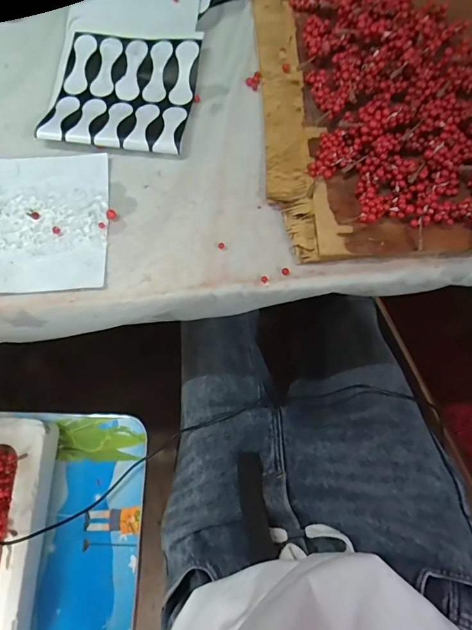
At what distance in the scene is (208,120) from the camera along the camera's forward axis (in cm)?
41.8

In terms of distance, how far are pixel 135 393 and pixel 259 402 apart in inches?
21.55

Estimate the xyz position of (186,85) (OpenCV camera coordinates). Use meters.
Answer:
(-0.054, -0.248, 0.426)

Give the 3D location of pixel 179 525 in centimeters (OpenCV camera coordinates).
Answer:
(-6.7, 25.2, 47.2)

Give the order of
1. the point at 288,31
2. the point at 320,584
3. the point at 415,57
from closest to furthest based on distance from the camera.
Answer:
the point at 320,584, the point at 415,57, the point at 288,31

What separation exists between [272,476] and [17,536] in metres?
0.293

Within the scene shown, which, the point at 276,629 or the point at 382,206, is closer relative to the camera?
the point at 276,629

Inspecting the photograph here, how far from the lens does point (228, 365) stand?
566 millimetres

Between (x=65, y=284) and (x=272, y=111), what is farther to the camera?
(x=272, y=111)

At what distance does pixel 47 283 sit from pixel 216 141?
0.219 m

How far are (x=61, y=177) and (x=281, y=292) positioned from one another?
249 millimetres

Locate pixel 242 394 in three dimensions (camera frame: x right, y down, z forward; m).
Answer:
(0.009, 0.109, 0.537)

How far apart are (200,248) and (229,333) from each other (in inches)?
10.26

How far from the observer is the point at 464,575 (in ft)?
1.245

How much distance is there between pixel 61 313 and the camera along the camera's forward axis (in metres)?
0.372

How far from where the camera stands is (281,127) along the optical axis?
412 millimetres

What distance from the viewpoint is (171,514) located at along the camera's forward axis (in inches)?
19.71

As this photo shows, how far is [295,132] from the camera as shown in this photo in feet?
1.332

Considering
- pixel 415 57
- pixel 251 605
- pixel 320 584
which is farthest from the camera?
pixel 415 57

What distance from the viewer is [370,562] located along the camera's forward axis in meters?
0.339

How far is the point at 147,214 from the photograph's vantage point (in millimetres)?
387

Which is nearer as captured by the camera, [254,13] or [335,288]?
[335,288]

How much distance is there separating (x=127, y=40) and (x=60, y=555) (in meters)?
0.620
